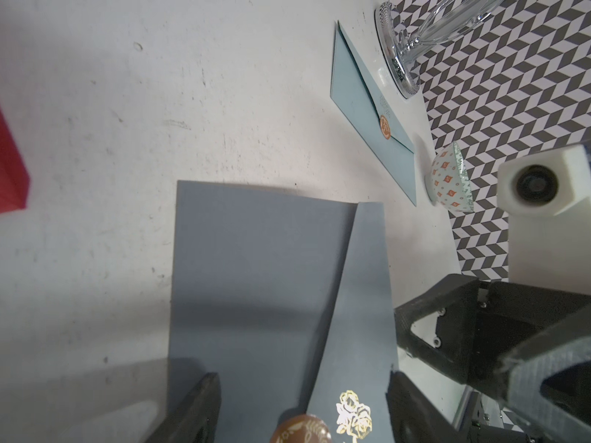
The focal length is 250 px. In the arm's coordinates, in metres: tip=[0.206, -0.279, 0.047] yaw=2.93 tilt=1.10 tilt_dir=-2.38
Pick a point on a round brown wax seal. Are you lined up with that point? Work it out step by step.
Round brown wax seal: at (299, 430)
Spot straight below the gripper: (249, 372)
Offset right in the image ≈ 0.011 m
Offset up in the image ≈ -0.020 m
Image right, in the arm's axes = (cos(yaw), sin(yaw)) = (cos(2.93), sin(2.93)) = (-0.978, 0.210)
Image up, in the arm's axes = (-sin(yaw), cos(yaw)) = (-0.210, -0.978)
Move = offset right × image right + offset up × image up = 0.011 × (-0.978, 0.210) + (-0.020) × (-0.210, -0.978) = (-0.007, 0.022) m
Target = tip + move = (0.206, -0.279) + (-0.007, 0.022) = (0.199, -0.257) m
Distance to move = √((-0.007)² + 0.022²) = 0.023 m
Lined up (within 0.02 m)? 0.023 ≥ 0.02, so no
